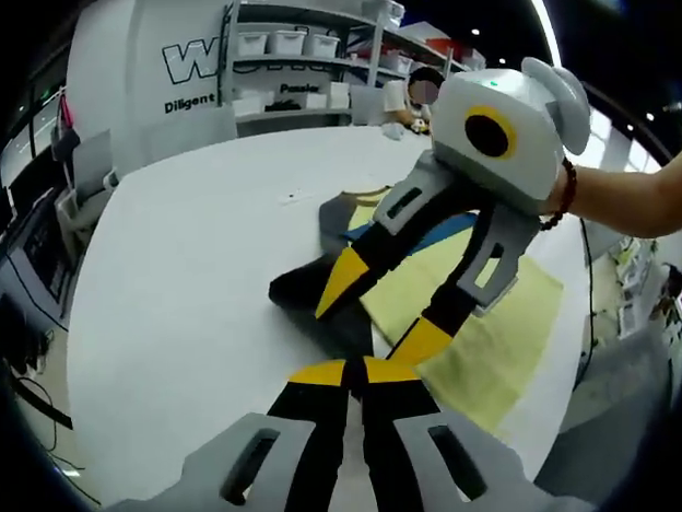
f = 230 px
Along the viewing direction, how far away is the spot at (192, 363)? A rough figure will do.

7 inches.

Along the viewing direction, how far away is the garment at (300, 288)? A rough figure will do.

10 inches.

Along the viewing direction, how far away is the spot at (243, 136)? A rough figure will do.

80 inches.

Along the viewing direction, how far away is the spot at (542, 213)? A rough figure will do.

4 inches.

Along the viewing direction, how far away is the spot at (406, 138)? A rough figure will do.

40 inches.

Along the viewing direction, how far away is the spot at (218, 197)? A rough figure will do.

17 inches.

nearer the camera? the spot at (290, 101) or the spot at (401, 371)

The spot at (401, 371).

